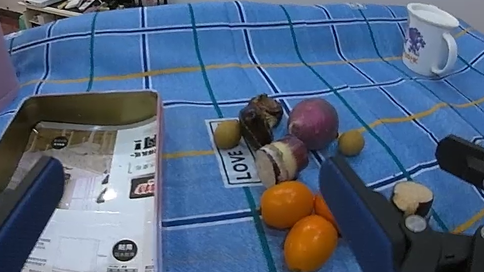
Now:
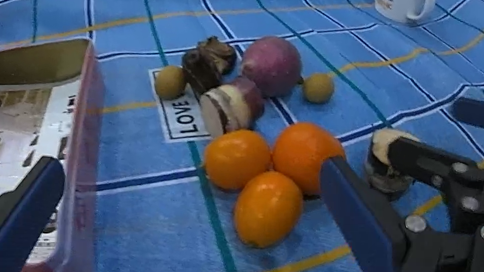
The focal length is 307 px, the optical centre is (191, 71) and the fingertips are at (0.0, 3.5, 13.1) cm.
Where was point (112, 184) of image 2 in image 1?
[180, 221]
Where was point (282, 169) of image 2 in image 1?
[322, 213]
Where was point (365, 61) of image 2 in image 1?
[392, 117]
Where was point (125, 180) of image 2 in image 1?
[191, 218]
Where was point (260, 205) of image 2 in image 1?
[305, 241]
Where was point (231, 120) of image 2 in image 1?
[282, 172]
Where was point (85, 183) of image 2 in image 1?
[162, 220]
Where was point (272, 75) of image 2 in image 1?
[315, 133]
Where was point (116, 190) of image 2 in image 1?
[184, 226]
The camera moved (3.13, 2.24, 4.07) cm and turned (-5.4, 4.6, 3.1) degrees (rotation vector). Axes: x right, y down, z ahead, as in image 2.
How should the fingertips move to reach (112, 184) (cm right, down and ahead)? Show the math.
Same point in image 1: (180, 221)
Lens distortion: too large to triangulate
Depth ≈ 18.7 cm
Right of the camera ≈ -5.2 cm
Down from the camera ≈ 7.4 cm
Offset = (right, down, depth) - fingertips = (-5.2, 7.4, 18.7) - (0.0, 3.5, 13.1) = (-5.2, 3.9, 5.6) cm
Would closing now pinch that exact spot? no
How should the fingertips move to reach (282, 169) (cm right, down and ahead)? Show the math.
Same point in image 1: (322, 213)
Lens distortion: too large to triangulate
Depth ≈ 16.0 cm
Right of the camera ≈ 5.1 cm
Down from the camera ≈ 5.5 cm
Offset = (right, down, depth) - fingertips = (5.1, 5.5, 16.0) - (0.0, 3.5, 13.1) = (5.1, 2.0, 2.9) cm
Would closing now pinch that exact spot? no
